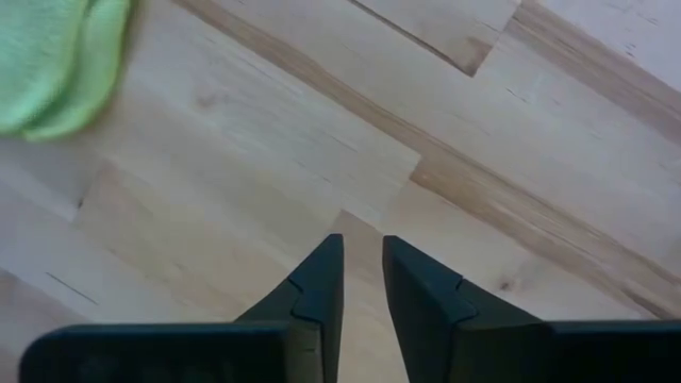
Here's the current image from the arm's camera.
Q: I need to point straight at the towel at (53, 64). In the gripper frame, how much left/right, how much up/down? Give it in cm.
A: Left: 15.8 centimeters; up: 5.5 centimeters
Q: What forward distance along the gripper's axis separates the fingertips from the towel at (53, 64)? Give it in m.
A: 0.092 meters
